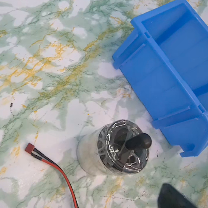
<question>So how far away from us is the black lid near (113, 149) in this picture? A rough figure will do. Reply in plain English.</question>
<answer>Roughly 26 cm.</answer>
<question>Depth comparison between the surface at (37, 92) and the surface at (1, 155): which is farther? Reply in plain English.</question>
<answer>The surface at (37, 92) is further.</answer>
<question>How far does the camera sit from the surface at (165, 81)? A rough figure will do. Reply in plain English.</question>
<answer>38 cm from the camera.</answer>
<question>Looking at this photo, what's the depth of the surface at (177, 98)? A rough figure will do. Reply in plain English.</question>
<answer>The camera is 38 cm from the surface at (177, 98).</answer>
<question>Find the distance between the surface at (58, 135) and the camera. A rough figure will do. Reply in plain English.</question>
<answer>It's roughly 35 cm from the lens.</answer>
